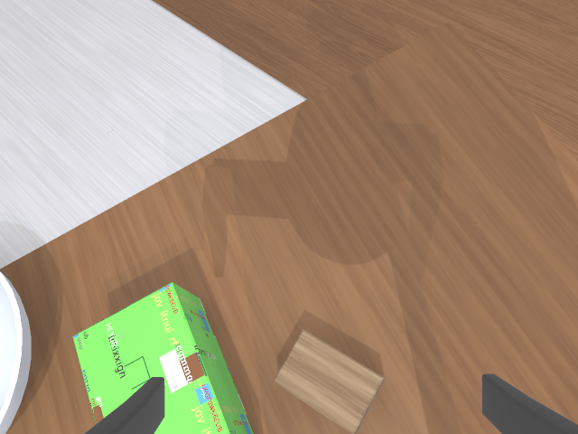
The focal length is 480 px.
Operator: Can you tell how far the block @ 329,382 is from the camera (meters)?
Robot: It's roughly 0.210 m from the lens.
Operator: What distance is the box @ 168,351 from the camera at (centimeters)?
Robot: 20.9 cm from the camera.
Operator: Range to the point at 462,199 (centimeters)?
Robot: Looks like 24.5 cm.
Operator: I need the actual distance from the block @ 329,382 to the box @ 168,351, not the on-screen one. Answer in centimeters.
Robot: It comes to 7.1 cm.
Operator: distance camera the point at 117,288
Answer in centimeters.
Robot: Looks like 26.6 cm.
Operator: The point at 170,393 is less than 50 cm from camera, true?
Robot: Yes.
